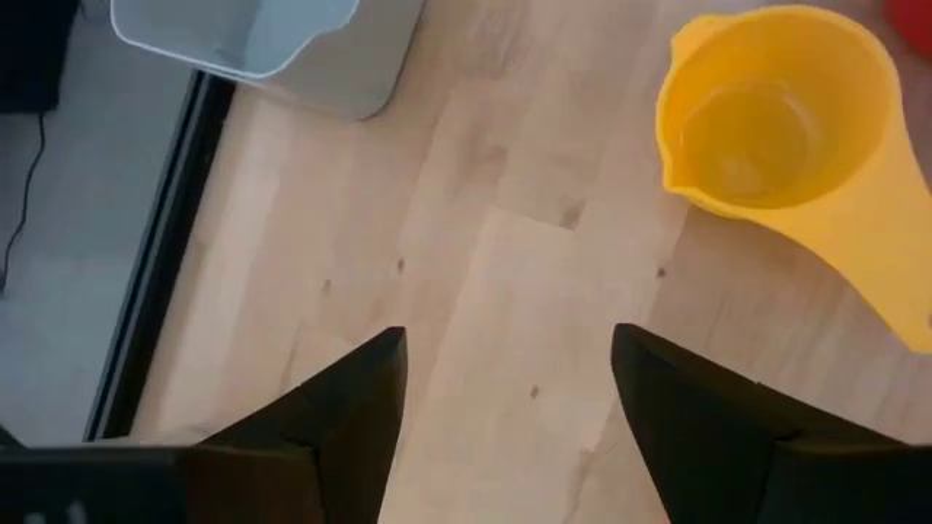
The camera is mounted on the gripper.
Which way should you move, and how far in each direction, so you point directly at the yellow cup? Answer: 5.0 in to the right, then 1.3 in up.
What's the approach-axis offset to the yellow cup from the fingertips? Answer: Roughly 4.3 in.
